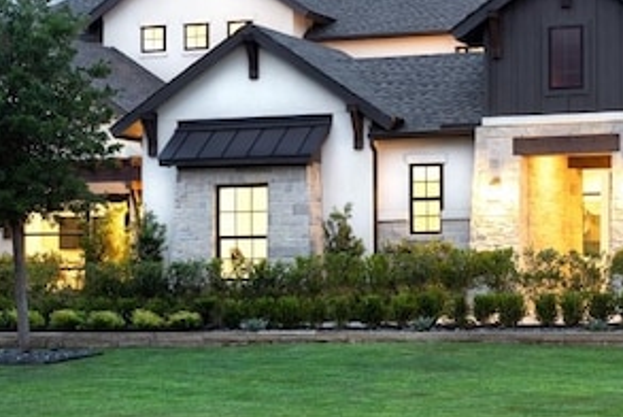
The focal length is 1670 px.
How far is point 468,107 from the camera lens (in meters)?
33.8

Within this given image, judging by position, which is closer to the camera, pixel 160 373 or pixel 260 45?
pixel 160 373

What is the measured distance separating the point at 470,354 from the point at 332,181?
29.7ft

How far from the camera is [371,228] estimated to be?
33.7m

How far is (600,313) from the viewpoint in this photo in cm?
2751

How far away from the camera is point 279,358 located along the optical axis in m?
25.8

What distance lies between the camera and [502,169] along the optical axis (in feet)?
105

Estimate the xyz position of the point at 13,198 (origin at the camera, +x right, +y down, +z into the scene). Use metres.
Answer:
(-4.82, -0.16, 27.28)

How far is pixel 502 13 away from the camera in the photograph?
32.6 meters

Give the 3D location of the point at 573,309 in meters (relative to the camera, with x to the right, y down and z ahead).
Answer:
(4.32, 1.67, 27.51)

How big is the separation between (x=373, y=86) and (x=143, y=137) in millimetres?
5139

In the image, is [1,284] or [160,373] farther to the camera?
[1,284]

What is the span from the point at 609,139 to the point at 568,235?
322 cm

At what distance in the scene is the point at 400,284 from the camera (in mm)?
29648

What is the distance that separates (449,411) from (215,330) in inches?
453

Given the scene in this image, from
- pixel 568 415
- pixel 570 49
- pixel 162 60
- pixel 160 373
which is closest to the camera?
pixel 568 415

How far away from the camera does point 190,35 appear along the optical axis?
40980 millimetres

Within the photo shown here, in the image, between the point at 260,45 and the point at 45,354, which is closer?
the point at 45,354

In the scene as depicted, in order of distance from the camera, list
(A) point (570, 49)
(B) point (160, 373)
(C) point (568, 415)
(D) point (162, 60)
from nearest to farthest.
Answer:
(C) point (568, 415)
(B) point (160, 373)
(A) point (570, 49)
(D) point (162, 60)

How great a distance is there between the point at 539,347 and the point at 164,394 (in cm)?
759

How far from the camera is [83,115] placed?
27653 mm

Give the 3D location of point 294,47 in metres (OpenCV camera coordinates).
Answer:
(-0.36, -3.33, 34.52)

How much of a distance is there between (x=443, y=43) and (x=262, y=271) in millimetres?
10915
